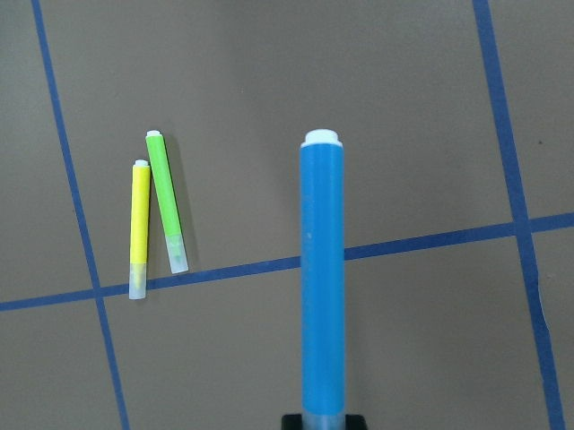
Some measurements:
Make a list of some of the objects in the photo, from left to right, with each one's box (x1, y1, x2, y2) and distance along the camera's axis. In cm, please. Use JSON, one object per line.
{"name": "yellow marker", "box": [129, 159, 151, 299], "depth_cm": 38.8}
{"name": "green marker", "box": [145, 131, 188, 273], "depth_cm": 38.0}

